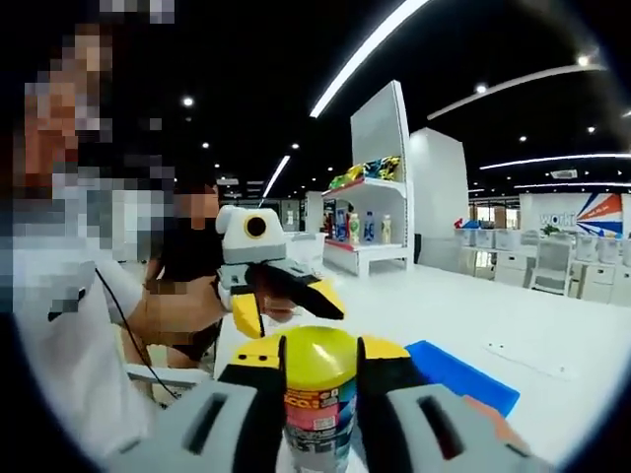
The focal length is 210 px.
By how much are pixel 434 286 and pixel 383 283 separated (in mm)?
252

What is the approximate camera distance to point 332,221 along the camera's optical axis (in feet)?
4.90

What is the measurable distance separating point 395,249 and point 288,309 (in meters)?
1.01

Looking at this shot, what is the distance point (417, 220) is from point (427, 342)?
2.79m

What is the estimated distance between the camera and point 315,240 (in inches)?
45.59

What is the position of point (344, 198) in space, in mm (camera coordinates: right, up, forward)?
(141, 299, 1577)

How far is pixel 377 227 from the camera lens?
1.38 meters

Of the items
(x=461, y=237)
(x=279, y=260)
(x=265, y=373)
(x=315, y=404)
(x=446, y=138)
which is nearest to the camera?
(x=265, y=373)

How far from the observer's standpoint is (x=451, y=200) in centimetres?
273.4

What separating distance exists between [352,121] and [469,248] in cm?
200.9

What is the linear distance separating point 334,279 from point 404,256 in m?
0.46

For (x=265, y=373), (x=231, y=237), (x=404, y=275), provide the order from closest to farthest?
(x=265, y=373), (x=231, y=237), (x=404, y=275)

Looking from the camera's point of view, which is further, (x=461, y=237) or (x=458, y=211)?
(x=458, y=211)

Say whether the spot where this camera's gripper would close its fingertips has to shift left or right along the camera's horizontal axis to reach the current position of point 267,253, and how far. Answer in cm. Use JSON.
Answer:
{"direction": "left", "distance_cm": 8.2}

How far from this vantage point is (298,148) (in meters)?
4.17

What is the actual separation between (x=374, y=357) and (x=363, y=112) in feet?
6.15

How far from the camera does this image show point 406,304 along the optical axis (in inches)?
27.11

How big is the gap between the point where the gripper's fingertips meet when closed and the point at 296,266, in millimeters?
128

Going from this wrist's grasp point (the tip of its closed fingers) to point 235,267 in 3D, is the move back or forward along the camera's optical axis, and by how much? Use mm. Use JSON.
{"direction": "forward", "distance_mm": 89}

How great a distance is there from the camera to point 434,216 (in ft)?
8.46

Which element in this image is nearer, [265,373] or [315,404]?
[265,373]

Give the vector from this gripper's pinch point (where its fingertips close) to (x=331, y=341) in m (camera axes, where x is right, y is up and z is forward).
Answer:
(-0.007, -0.016, 0.002)

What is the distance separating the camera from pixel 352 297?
0.80 metres

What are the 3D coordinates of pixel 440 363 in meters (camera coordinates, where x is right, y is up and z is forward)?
(0.196, -0.217, 0.270)

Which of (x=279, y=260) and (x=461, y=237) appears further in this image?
(x=461, y=237)

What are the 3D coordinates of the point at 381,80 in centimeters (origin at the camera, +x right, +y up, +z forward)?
(70.8, 203.0, 205.3)

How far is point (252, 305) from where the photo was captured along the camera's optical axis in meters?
0.15
